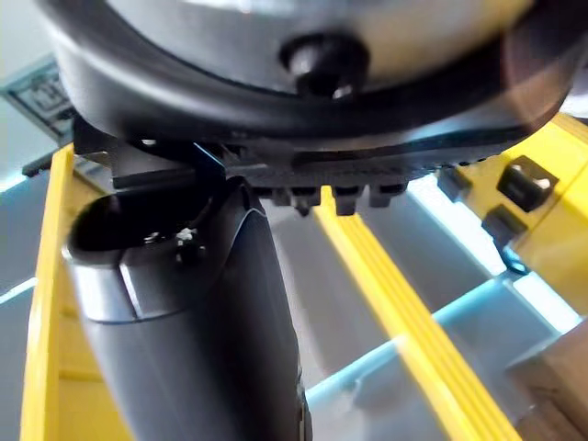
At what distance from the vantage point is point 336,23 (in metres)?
0.04

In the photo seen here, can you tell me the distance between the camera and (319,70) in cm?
4.9

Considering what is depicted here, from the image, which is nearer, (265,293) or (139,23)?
(139,23)

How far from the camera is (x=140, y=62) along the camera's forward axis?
48 mm

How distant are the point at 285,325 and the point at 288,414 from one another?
2.5 cm

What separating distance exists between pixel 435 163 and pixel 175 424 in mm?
89

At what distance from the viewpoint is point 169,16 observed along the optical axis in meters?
0.04

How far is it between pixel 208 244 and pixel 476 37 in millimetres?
61

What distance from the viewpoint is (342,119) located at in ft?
0.19

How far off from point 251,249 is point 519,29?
0.220ft

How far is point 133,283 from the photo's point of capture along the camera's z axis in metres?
0.05

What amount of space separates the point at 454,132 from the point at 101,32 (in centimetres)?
7.1

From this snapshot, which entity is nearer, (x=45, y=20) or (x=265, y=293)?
(x=45, y=20)

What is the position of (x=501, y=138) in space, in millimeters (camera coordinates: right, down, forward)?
(48, -20, 66)

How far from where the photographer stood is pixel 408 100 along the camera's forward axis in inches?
2.19

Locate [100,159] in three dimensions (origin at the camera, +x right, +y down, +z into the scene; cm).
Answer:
(-4.9, -1.6, 6.8)

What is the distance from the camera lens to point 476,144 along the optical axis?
68mm

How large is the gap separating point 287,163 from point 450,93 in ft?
0.13

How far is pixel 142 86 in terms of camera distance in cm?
5.0

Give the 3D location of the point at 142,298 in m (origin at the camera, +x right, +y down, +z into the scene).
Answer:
(-0.028, 0.013, 0.049)
